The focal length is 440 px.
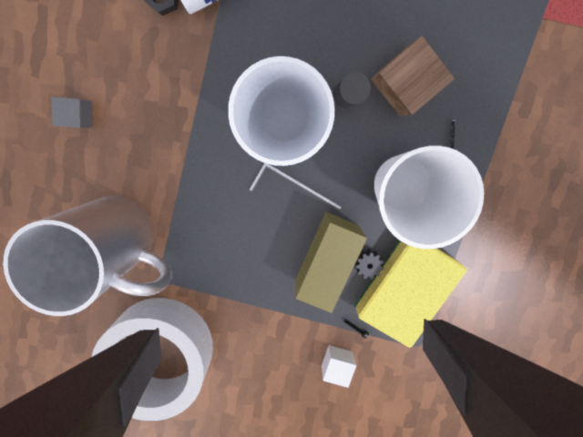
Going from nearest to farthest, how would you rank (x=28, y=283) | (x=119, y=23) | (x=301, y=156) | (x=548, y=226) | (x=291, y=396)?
(x=301, y=156)
(x=28, y=283)
(x=119, y=23)
(x=548, y=226)
(x=291, y=396)

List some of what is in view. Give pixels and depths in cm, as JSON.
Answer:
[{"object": "mug", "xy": [70, 264], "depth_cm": 38.7}, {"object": "hex key", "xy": [292, 180], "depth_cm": 40.8}, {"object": "block", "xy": [329, 262], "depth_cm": 37.7}, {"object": "sponge", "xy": [409, 290], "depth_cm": 40.2}, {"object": "cube", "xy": [413, 77], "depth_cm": 35.2}, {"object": "gear", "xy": [369, 264], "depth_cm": 42.5}]

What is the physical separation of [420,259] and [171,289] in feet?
0.790

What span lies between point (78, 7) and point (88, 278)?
0.777 feet

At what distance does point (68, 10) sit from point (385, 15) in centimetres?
27.7

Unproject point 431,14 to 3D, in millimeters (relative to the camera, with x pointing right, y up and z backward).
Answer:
(122, 178, -382)

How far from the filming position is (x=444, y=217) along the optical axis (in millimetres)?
364

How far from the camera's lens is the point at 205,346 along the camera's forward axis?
419 mm

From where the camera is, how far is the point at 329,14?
0.383 meters

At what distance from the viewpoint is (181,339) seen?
0.394 meters

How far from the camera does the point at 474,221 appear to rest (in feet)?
1.083

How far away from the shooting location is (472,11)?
382 mm

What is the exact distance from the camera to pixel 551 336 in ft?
1.455

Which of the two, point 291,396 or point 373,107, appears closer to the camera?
point 373,107

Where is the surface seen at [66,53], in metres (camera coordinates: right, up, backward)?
(-0.200, 0.147, -0.391)

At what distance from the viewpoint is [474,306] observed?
1.435ft

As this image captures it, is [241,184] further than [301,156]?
Yes

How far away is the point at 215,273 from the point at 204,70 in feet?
0.626
